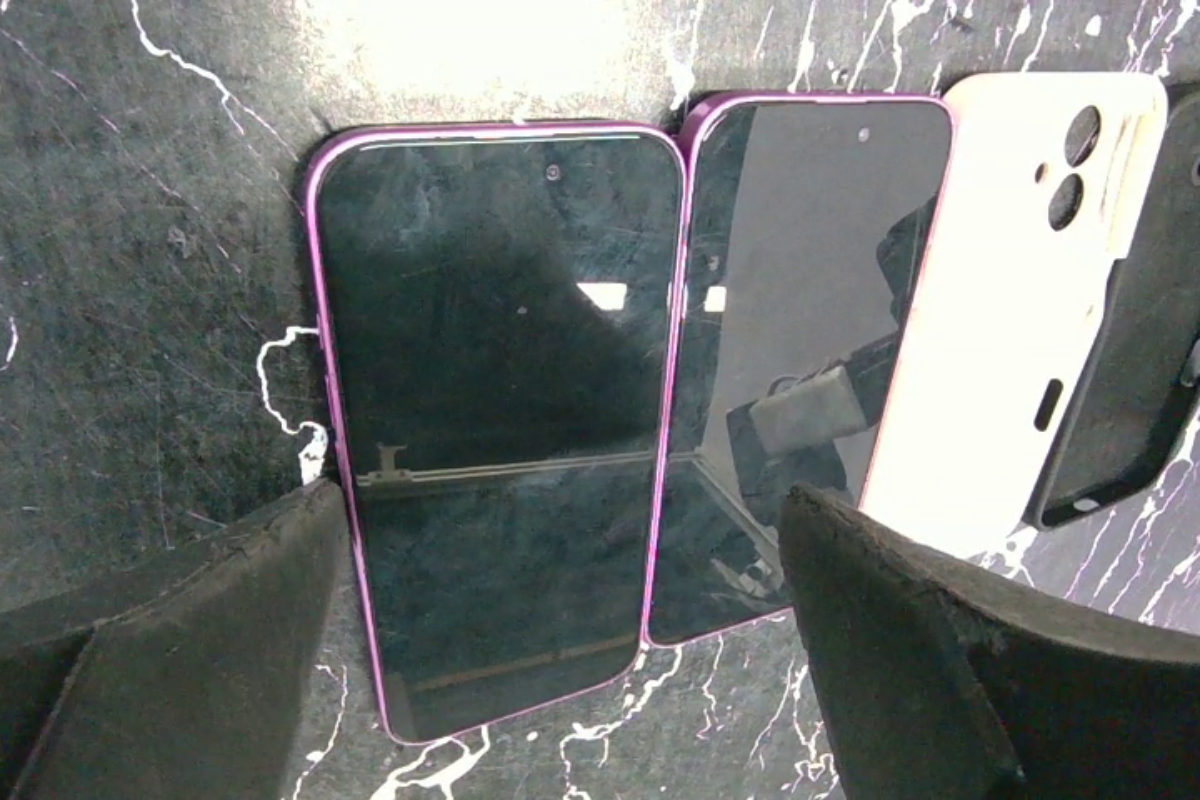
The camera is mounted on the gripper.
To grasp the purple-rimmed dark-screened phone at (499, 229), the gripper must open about 7.3 centimetres.
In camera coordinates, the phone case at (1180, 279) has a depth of 24.9 centimetres.
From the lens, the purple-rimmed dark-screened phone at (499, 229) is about 13.1 centimetres away.
